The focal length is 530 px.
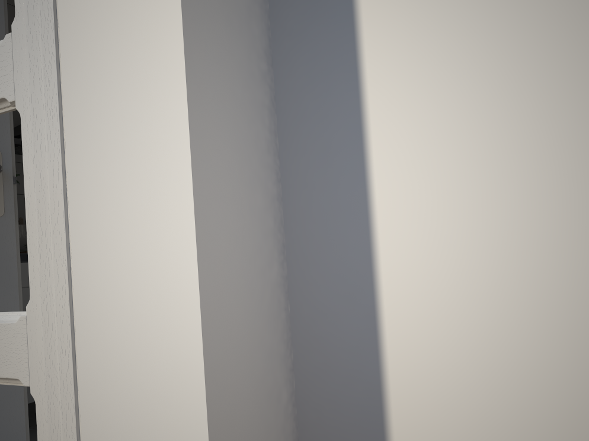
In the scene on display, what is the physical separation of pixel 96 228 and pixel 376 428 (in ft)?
1.47

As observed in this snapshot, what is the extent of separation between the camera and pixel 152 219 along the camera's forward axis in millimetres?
614

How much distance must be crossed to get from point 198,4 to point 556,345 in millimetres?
579

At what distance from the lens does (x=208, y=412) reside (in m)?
0.57

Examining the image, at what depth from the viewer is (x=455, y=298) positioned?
65 centimetres

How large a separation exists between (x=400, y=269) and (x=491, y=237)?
0.12m

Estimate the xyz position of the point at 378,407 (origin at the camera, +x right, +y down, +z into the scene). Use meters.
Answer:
(0.11, 0.25, 0.70)

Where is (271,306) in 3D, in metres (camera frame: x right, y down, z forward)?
(-0.03, 0.12, 0.72)

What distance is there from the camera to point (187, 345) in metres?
0.58

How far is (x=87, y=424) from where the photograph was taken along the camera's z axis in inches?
25.7

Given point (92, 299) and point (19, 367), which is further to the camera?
point (19, 367)

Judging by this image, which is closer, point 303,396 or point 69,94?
point 69,94

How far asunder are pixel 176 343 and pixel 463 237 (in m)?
0.37

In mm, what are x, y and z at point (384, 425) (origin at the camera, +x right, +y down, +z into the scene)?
(120, 274, 690)

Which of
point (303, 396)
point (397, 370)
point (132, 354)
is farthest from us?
point (303, 396)

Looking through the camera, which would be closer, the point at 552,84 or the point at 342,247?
the point at 552,84

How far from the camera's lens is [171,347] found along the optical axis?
23.4 inches

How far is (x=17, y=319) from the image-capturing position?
816mm

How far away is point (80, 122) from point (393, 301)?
465mm

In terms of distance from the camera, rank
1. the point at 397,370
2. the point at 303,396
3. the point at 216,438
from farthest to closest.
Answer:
the point at 303,396 > the point at 397,370 > the point at 216,438

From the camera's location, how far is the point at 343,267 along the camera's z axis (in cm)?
72

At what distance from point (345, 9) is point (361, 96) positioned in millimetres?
126

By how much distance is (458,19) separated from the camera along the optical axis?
667 millimetres
